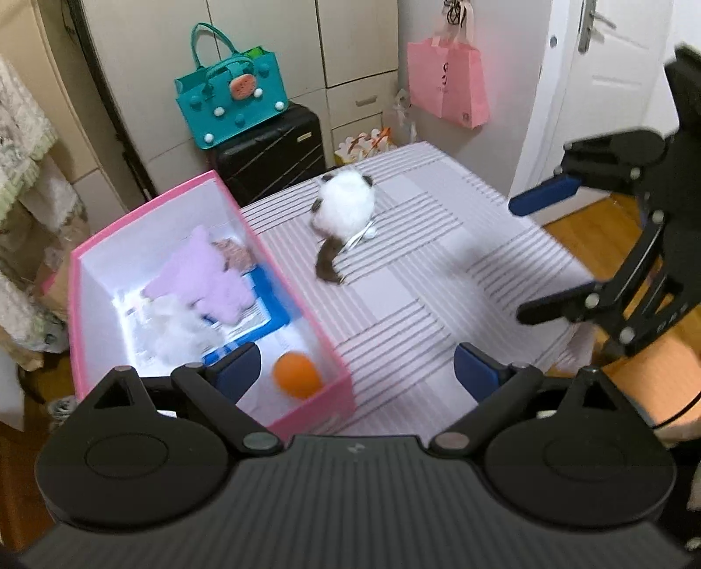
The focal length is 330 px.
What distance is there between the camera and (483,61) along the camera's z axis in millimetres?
798

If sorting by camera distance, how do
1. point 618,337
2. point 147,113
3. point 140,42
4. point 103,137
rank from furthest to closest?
point 103,137, point 147,113, point 140,42, point 618,337

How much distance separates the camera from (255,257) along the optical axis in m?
0.35

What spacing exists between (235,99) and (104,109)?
632mm

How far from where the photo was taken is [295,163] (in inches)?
38.67

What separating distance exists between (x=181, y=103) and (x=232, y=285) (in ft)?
2.16

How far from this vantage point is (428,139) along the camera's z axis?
1.25m

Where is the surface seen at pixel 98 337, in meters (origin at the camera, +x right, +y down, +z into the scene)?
(-0.269, 0.071, 0.262)

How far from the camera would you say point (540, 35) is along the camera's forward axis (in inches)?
23.11

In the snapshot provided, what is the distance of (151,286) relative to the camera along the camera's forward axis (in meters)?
0.29

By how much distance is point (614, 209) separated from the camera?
1.37 m

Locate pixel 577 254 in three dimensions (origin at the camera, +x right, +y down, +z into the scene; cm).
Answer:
(98.6, -7.1, 120.3)

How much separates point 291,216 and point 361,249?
0.12 metres

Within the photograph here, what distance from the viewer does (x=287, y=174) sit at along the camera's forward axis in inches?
39.04

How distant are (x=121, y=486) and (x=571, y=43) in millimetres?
1098

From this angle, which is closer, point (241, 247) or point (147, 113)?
point (241, 247)

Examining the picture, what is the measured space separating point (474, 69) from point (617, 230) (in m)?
1.17

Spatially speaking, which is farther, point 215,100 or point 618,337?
point 215,100

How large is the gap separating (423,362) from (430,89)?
1.01 meters

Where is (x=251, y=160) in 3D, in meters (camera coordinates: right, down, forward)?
(-0.297, -0.318, 0.884)

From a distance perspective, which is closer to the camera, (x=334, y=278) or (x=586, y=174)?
(x=586, y=174)

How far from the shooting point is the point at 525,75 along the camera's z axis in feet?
2.32

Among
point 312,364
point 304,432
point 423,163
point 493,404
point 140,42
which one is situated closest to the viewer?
point 493,404
